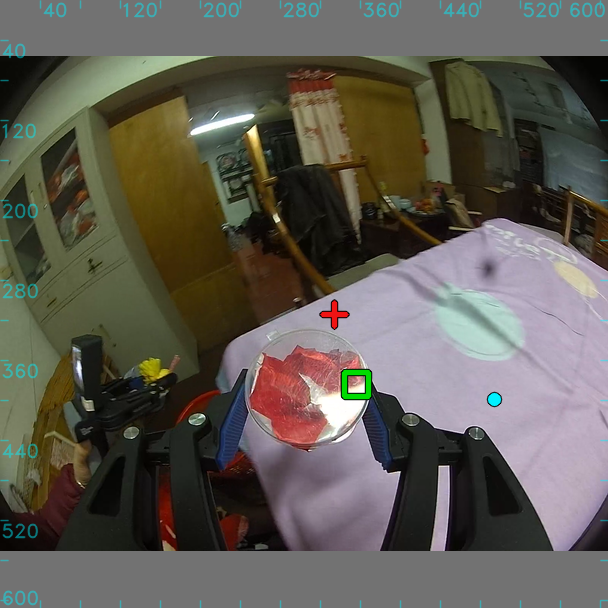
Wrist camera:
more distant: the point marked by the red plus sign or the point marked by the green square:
point marked by the red plus sign
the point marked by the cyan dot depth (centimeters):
19.4
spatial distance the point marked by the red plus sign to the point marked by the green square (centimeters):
26.0
